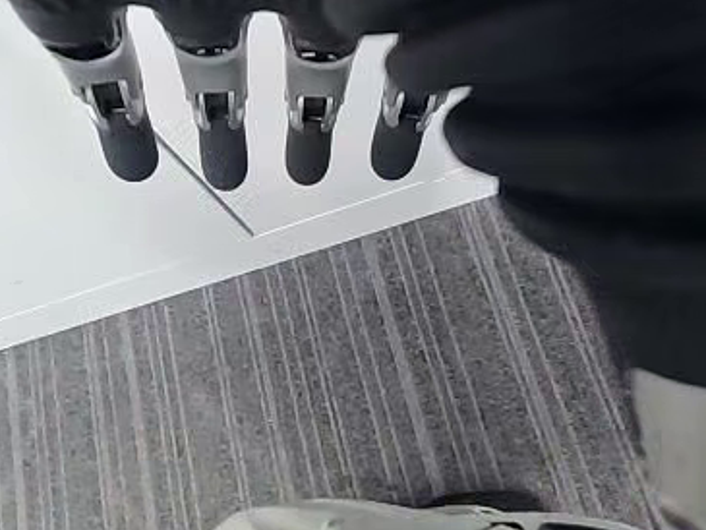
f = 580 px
point (53, 486) camera distance (centimetres)	61.7
measured distance point (53, 501) to point (447, 484) (centimetres)	40.3
point (577, 250) vs point (238, 225) farther	point (238, 225)
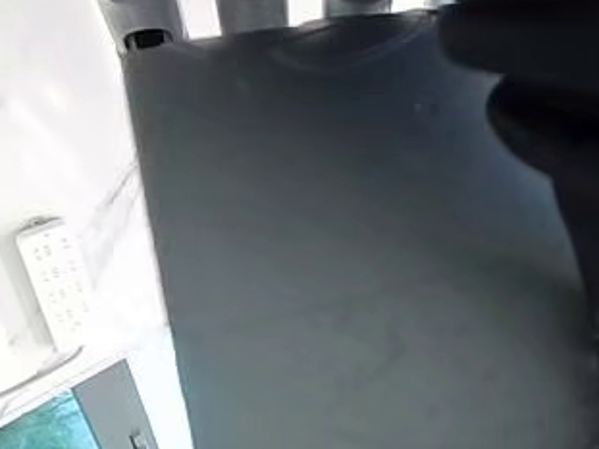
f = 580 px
point (347, 249) camera distance (centimetres)	9.2
measured distance point (187, 189) to point (347, 249) (centimetres)	2.8
